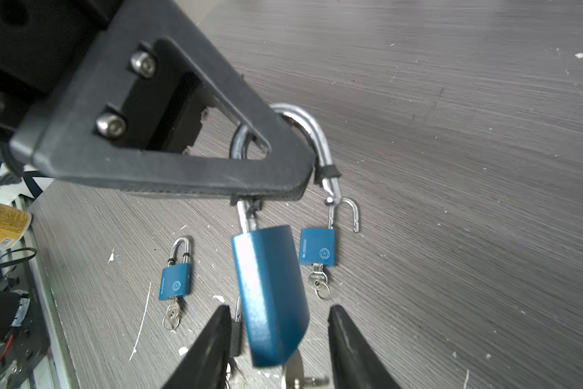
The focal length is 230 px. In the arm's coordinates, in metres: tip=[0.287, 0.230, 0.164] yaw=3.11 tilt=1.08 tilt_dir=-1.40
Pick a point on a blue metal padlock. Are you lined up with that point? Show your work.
Blue metal padlock: at (269, 289)
Going straight down, the gripper lands at: (277, 316)
Offset right in the image ≈ 0.008 m (measured parallel to the ground, though from here the point appears left of the landing spot)
Offset up in the image ≈ 0.005 m
Image right, in the arm's axes = (cos(yaw), sin(yaw)) = (cos(3.11), sin(3.11)) = (-1.000, 0.032)
Image up, in the arm's axes = (-sin(yaw), cos(yaw)) = (-0.032, -1.000)
Move = offset right · image right + offset up · image up = 0.008 · (-1.000, 0.032) + 0.005 · (-0.032, -1.000) = (-0.008, -0.005) m
Goal = tip + move = (0.287, 0.230) + (-0.008, -0.005) = (0.279, 0.225) m
Length of the move = √((-0.008)² + (-0.005)²) = 0.009 m
Lined up (within 0.02 m)? 0.009 < 0.02, so yes
